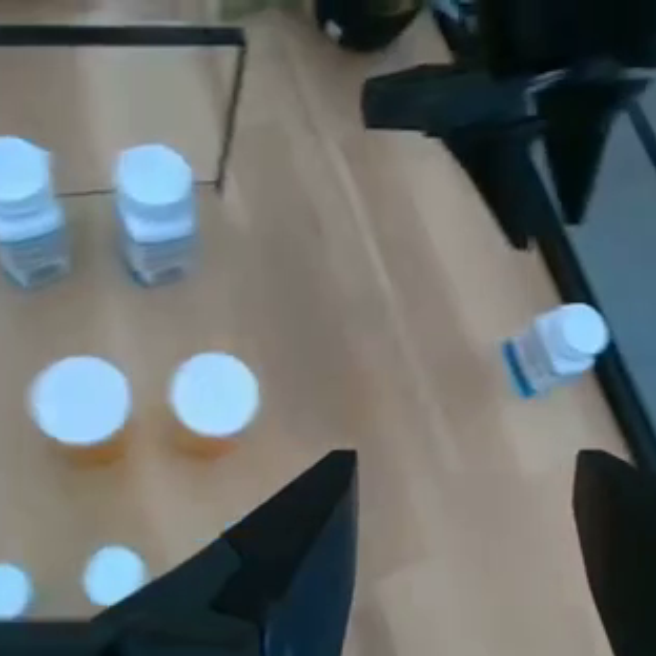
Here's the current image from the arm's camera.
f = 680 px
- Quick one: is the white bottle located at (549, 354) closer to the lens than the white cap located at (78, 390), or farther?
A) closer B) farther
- B
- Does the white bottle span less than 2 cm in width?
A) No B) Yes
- A
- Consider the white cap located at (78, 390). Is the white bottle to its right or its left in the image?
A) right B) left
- A
